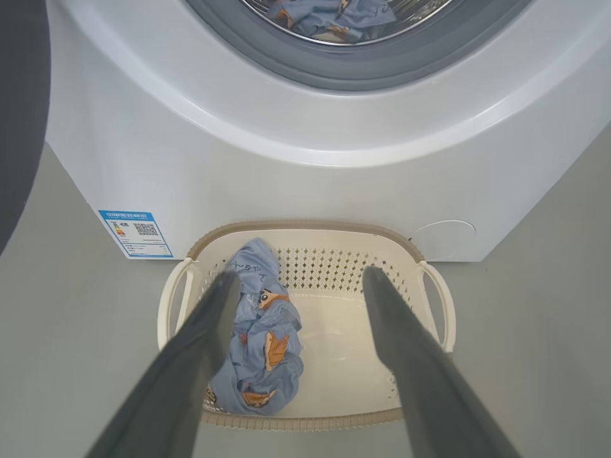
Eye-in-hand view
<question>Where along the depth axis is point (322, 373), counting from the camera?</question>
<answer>37 cm.</answer>
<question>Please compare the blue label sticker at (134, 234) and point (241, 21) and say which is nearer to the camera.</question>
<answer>Point (241, 21).</answer>
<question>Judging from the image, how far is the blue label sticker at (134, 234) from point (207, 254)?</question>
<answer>11 cm.</answer>
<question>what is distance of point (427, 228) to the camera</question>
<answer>38 cm.</answer>
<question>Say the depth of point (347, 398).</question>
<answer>35 cm.</answer>
